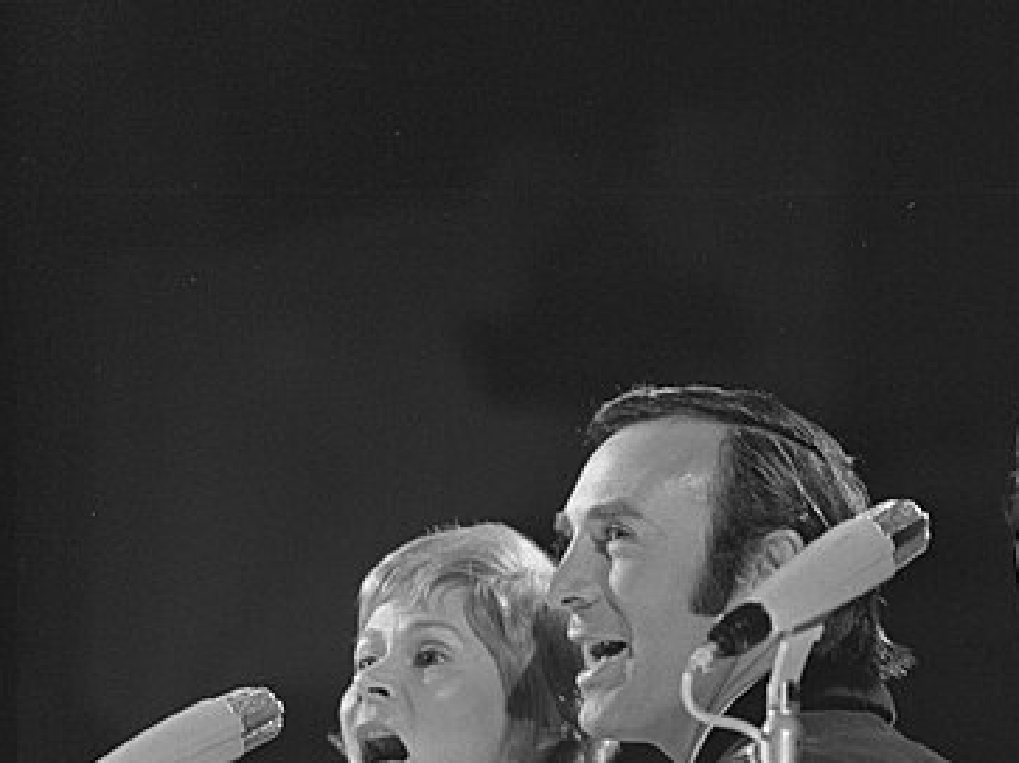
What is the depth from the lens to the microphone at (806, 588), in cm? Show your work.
Edges: (711, 649), (928, 514)
Real span across the view ≈ 25.0 cm
Span in pixels = √((928 - 711)² + (649 - 514)²) = 256 px
Focal length ≈ 5930 px
Depth = focal length · real span / span in pixels = 5930 · 25.0 / 256 = 579.1 cm
